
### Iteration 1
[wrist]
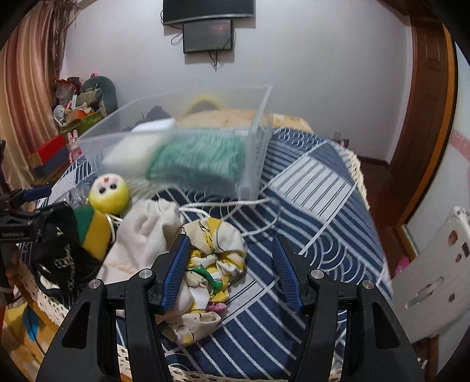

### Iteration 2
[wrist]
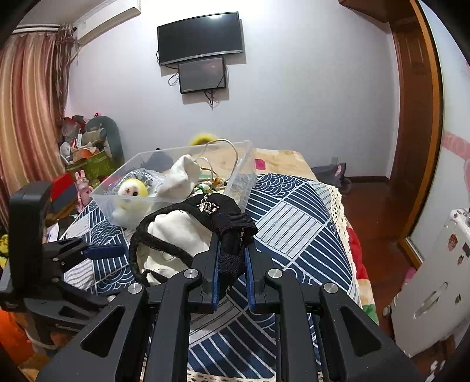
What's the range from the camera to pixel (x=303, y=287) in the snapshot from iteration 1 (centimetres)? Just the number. 6.8
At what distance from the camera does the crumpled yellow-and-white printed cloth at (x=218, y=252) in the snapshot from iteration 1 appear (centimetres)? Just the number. 11.8
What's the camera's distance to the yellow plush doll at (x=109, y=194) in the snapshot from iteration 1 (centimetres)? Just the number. 15.7
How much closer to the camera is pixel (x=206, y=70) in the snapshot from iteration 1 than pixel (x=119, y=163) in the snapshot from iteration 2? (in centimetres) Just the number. 41.9
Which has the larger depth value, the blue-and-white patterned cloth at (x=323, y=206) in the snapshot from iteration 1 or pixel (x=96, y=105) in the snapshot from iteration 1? pixel (x=96, y=105) in the snapshot from iteration 1
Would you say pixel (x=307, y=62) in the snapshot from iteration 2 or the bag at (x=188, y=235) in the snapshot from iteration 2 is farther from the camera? pixel (x=307, y=62) in the snapshot from iteration 2
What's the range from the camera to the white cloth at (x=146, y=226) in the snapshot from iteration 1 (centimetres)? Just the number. 12.1
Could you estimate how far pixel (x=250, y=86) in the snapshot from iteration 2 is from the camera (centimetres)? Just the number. 132.7
